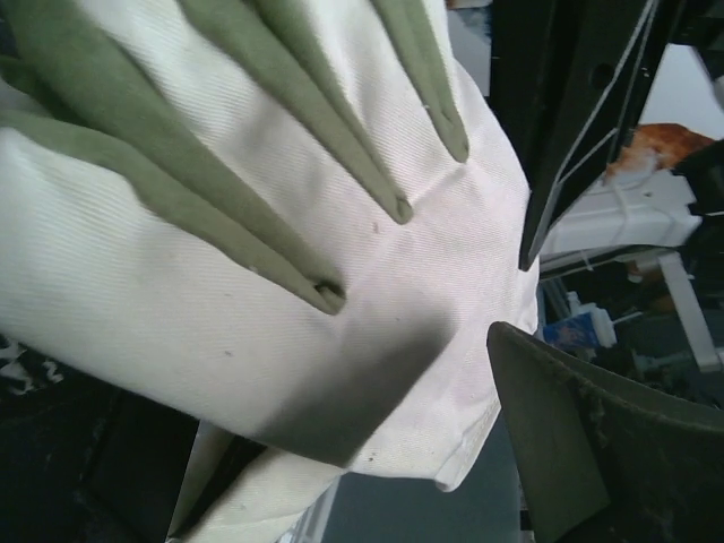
Depth ordering question: the surface at (669, 345) in front of the surface at (42, 130) relative to the camera?
Answer: No.
Checking: how far is the surface at (75, 115) from my camera right now? Reply in plain English.
Answer: Somewhere near 77 millimeters.
Not the pixel distance, the real one: how far is the surface at (20, 244) from the surface at (669, 345)? Reply in plain English.
Answer: approx 3516 millimeters
Can you see whether the surface at (406, 312) or the surface at (204, 100) is farther from the camera? Reply in plain English.
Answer: The surface at (406, 312) sits farther back.
Kindly provide the distance between the surface at (42, 130) and the surface at (406, 312). Reply in plain English.
Answer: It's about 100 millimeters.
